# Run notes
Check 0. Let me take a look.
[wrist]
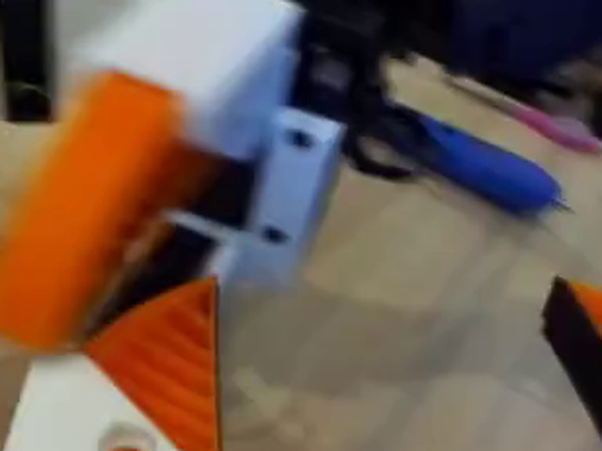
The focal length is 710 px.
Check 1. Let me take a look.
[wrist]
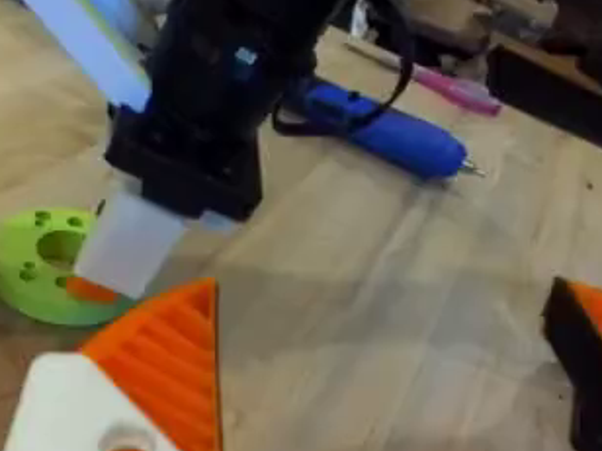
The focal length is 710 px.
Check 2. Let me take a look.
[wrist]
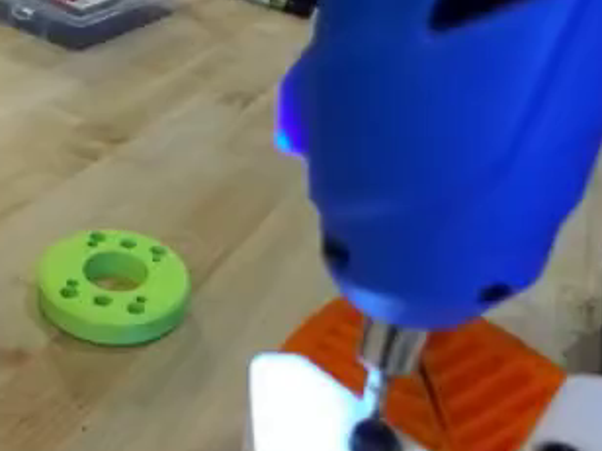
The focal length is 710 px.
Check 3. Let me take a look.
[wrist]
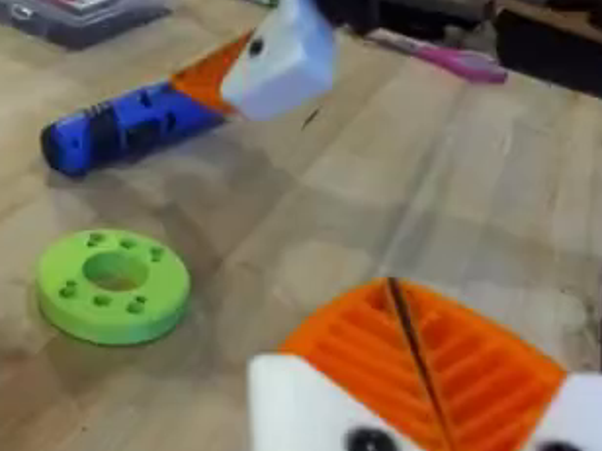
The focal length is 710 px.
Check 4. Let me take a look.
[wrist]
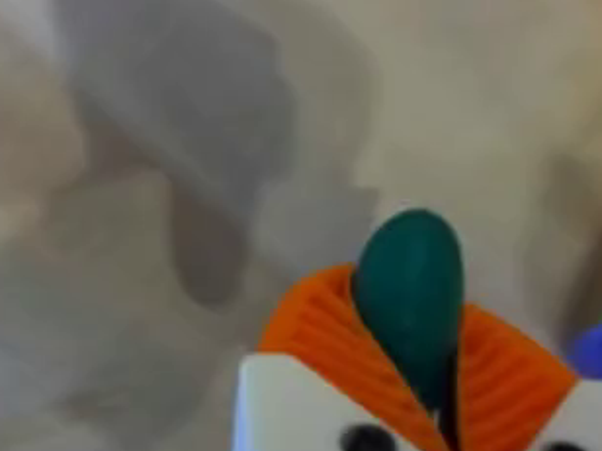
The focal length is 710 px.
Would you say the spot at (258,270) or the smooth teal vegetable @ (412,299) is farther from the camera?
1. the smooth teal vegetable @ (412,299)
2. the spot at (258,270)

2

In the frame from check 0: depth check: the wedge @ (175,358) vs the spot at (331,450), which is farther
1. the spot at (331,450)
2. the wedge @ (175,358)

1

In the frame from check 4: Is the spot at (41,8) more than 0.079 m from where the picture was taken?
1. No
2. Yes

2

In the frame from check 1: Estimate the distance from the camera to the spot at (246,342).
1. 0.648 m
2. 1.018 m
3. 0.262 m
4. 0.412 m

4

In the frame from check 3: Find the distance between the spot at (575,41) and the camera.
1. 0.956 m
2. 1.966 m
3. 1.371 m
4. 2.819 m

2

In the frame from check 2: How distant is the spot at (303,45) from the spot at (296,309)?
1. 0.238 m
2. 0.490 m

2

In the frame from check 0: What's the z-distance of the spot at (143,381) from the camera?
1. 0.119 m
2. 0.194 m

1

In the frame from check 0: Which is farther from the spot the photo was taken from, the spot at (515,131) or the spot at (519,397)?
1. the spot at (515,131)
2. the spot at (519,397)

1

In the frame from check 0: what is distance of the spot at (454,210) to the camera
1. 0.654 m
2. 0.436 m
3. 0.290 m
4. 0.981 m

1

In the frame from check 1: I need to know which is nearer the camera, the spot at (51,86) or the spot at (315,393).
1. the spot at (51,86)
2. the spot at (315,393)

2

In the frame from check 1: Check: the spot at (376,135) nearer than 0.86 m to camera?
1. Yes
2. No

1

